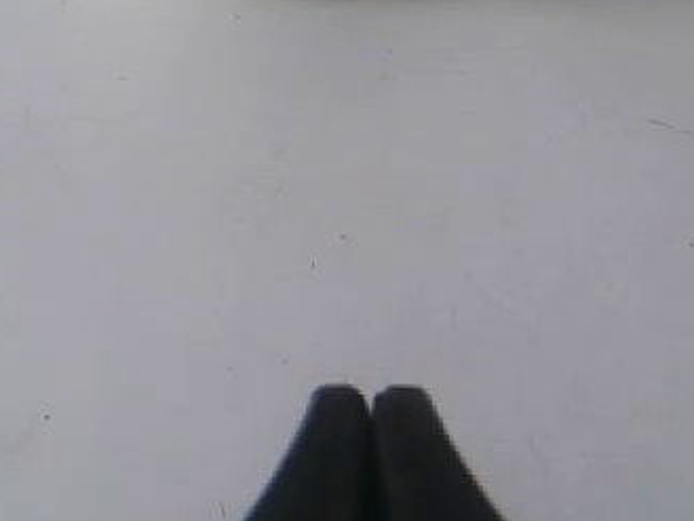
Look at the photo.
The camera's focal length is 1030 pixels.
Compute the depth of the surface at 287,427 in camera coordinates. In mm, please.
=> The camera sees the surface at 287,427 at a depth of 283 millimetres.
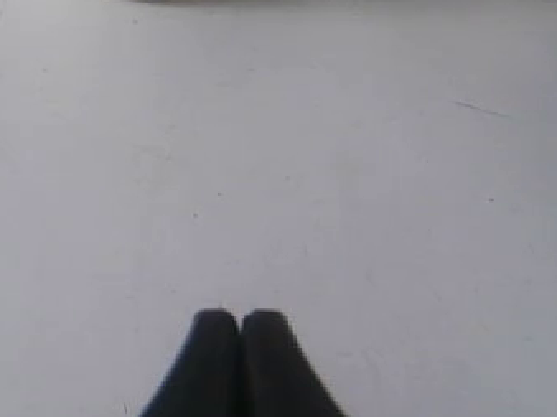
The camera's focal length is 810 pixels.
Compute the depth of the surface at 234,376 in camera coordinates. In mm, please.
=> The camera sees the surface at 234,376 at a depth of 96 millimetres.
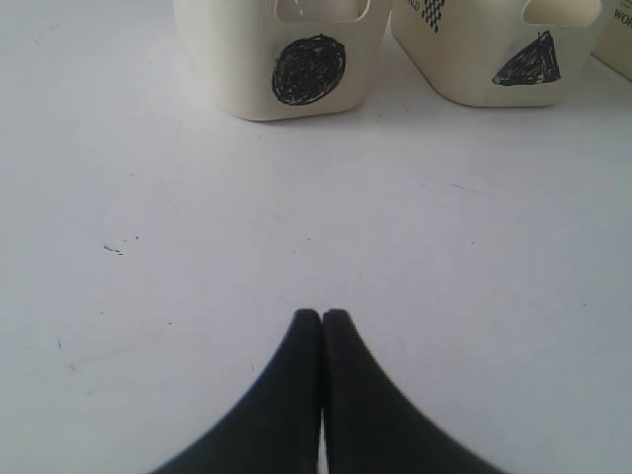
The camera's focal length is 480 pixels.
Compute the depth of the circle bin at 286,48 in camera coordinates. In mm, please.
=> The camera sees the circle bin at 286,48 at a depth of 435 millimetres.
